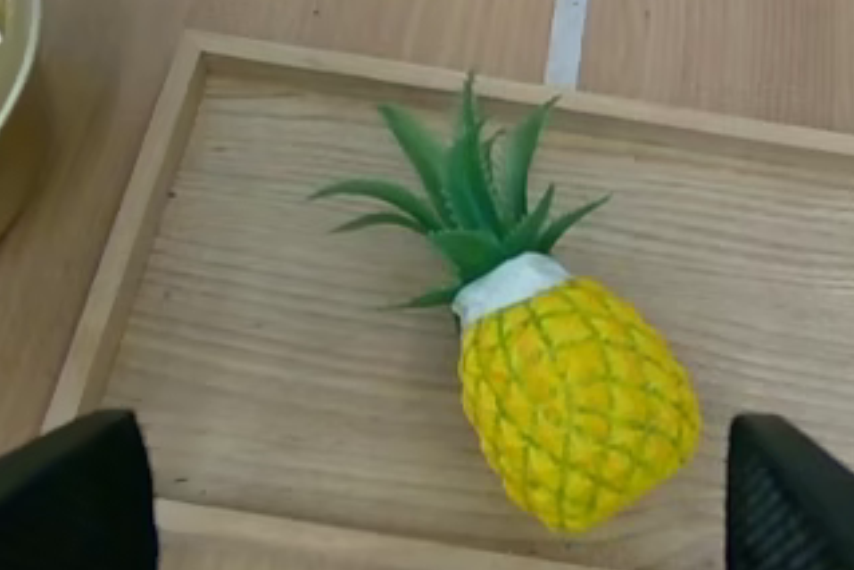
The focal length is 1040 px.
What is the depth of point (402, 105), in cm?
36.3
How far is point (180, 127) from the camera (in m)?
0.344
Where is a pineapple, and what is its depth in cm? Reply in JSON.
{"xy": [576, 394], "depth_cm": 26.6}
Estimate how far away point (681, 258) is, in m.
0.346
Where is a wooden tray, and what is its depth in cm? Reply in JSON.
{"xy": [301, 416], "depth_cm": 31.4}
